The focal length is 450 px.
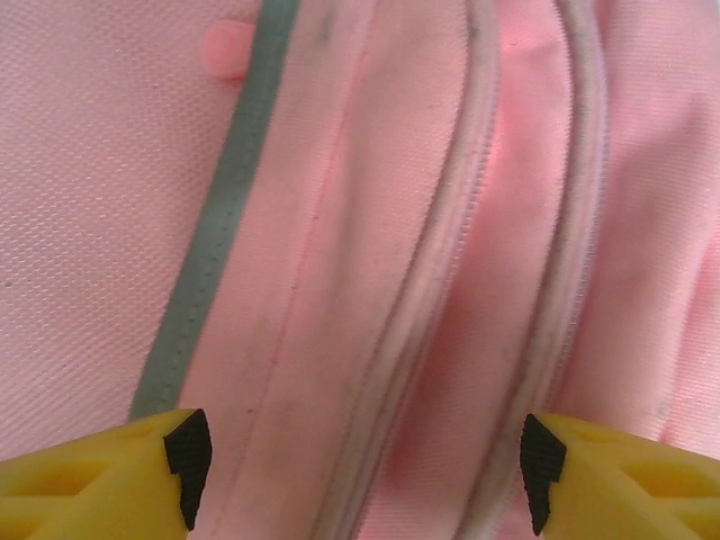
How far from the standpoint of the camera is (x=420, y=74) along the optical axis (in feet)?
0.326

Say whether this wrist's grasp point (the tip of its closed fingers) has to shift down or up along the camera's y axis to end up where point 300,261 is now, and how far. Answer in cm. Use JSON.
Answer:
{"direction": "up", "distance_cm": 3.7}

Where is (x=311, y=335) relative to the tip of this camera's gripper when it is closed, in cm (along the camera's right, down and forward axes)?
(-1.2, -1.9, 1.1)

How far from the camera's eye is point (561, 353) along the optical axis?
0.103m

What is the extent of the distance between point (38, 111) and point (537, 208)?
0.123 metres

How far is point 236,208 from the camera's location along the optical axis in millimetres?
106

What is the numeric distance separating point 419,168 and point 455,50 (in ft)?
0.090

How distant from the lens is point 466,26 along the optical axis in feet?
0.323

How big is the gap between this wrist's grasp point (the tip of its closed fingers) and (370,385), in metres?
0.011

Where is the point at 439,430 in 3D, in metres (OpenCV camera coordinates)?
(0.020, 0.038, 0.108)

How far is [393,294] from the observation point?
0.098 m

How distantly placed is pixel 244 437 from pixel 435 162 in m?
0.077

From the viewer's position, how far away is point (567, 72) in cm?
10.3

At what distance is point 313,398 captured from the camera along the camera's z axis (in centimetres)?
10.4

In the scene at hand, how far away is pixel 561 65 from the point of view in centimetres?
10.3

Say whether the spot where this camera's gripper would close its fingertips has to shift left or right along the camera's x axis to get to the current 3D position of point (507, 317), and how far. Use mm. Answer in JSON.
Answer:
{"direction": "right", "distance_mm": 33}

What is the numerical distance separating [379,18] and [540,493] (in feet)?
0.356

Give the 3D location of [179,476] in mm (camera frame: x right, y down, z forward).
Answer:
(-33, 37, 81)

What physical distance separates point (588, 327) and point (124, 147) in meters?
0.122

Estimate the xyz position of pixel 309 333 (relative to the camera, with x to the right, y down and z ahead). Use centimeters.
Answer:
(-1.1, 1.4, 10.4)

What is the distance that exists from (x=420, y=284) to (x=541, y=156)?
0.136 ft

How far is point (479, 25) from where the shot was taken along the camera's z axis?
9.8 centimetres
